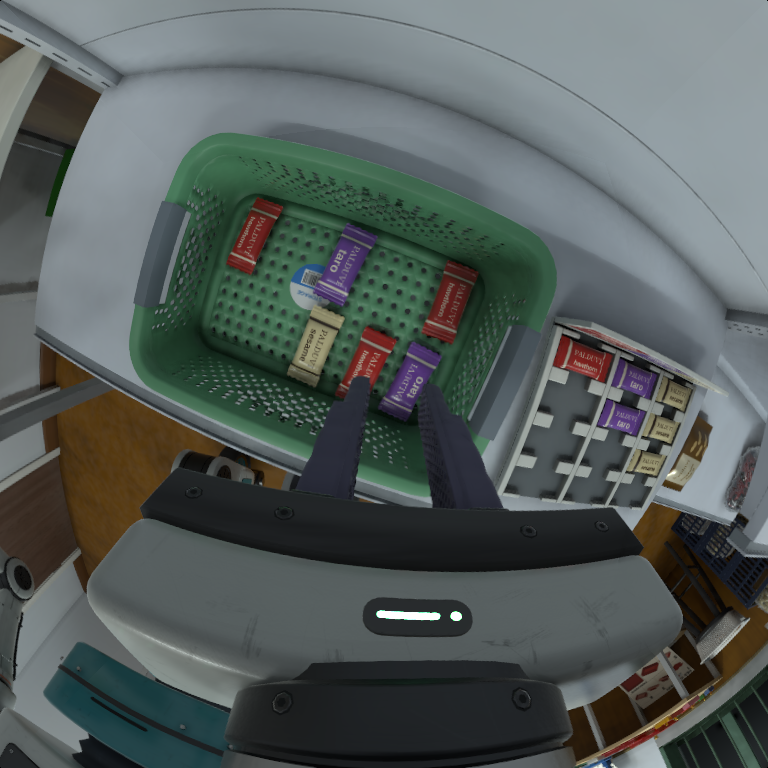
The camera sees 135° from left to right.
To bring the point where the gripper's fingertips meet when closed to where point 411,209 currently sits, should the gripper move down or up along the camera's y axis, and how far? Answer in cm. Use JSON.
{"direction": "up", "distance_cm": 13.2}

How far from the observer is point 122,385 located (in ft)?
0.972

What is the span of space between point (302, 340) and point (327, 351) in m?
0.023

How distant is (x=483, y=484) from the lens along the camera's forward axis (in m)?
0.105

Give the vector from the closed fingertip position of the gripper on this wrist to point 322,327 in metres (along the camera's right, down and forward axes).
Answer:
(-0.057, -0.055, 0.053)

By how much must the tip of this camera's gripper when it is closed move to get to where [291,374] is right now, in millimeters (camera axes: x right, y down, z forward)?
(-87, -17, 68)

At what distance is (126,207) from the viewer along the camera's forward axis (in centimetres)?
24.1

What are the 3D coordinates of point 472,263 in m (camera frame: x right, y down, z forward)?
(0.074, -0.101, 0.256)

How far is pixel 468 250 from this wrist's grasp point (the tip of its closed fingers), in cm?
13.2

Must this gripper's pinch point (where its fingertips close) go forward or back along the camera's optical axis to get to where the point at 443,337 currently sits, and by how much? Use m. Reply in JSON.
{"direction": "forward", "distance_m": 0.059}

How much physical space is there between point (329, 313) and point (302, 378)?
0.200 ft

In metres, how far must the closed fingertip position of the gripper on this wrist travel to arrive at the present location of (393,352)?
0.081

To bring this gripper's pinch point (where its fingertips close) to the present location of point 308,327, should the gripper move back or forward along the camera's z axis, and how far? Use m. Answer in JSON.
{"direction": "forward", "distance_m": 0.053}

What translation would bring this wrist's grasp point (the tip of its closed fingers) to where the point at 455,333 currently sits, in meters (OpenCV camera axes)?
(0.053, -0.051, 0.057)

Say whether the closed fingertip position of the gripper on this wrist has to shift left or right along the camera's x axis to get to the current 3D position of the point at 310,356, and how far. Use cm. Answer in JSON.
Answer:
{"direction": "left", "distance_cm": 6.8}

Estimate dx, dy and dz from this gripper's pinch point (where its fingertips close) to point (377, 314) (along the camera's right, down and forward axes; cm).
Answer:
(-1.2, -6.7, 6.1)

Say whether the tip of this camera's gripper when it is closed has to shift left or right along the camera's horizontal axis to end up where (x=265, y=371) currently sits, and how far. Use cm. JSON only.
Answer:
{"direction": "left", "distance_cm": 11.4}

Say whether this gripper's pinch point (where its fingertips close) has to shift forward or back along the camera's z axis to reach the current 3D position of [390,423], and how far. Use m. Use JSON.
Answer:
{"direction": "forward", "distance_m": 0.083}

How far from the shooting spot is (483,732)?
0.070 feet
